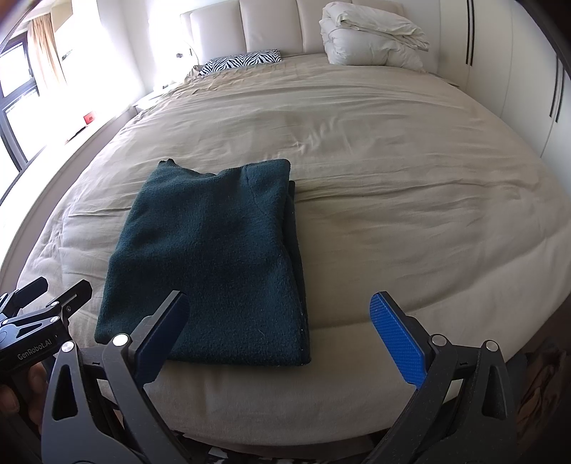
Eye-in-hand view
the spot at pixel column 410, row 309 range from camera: 166 mm.
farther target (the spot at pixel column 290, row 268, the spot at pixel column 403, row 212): The spot at pixel column 403, row 212.
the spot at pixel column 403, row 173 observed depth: 284 mm.
